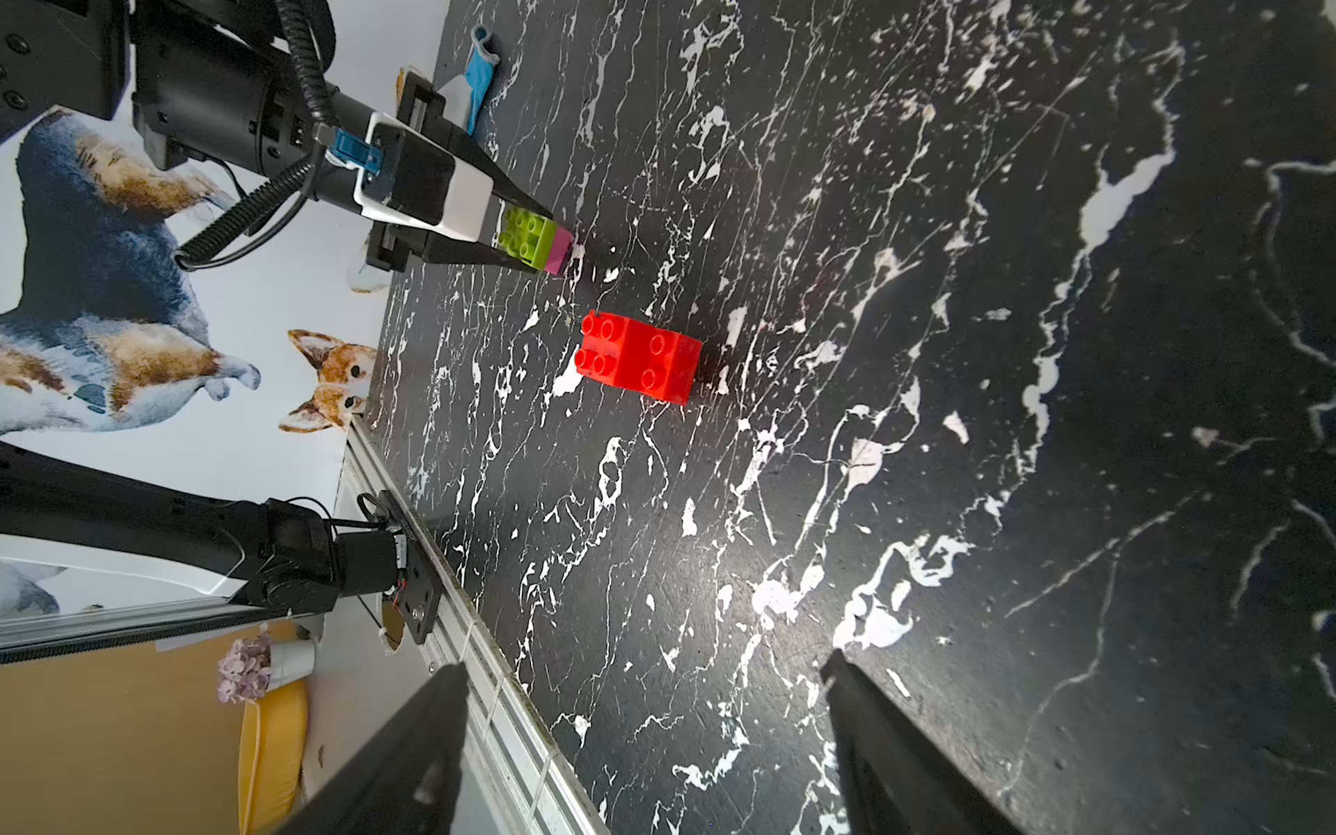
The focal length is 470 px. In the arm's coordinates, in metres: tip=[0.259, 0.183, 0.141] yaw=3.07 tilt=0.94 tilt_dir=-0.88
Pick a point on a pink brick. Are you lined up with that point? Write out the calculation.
Pink brick: at (558, 252)
Spot straight below the gripper: (876, 600)
Gap right in the image ≈ -0.203 m
Gap up in the image ≈ 0.205 m
Image right, in the arm's axes = (cos(yaw), sin(yaw)) = (cos(3.07), sin(3.07)) = (-0.997, 0.072)
Image up, in the arm's axes = (-sin(yaw), cos(yaw)) = (-0.072, -0.997)
Move = gap right · image right + gap up · image up = -0.203 · (-0.997, 0.072) + 0.205 · (-0.072, -0.997) = (0.188, -0.219) m
New position = tip + move = (0.259, 0.183) + (0.188, -0.219) = (0.447, -0.036) m
Distance to move = √(0.188² + (-0.219)²) = 0.289 m
Lined up (within 0.02 m)? 0.289 ≥ 0.02, so no
